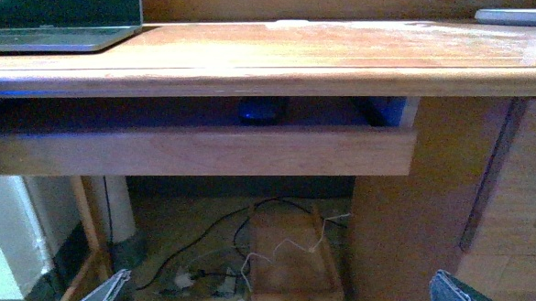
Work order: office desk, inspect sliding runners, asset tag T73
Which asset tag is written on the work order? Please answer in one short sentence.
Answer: The asset tag is T73.
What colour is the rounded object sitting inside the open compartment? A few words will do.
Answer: Very dark, black or navy
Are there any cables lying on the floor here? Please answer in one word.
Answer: Yes
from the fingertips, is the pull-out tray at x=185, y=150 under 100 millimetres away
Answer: No
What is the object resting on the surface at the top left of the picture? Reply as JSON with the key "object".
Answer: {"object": "laptop"}
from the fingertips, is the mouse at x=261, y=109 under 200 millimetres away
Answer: No
